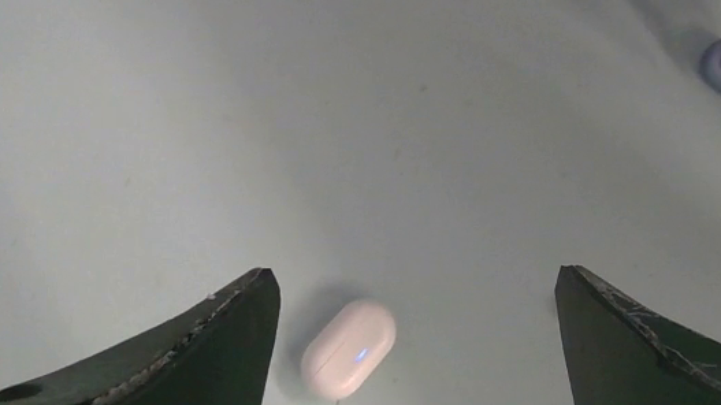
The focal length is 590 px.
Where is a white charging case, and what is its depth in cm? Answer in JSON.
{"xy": [348, 349], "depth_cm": 35.9}
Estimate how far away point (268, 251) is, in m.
0.39
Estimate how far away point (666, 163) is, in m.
0.49
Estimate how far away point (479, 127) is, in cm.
45.1
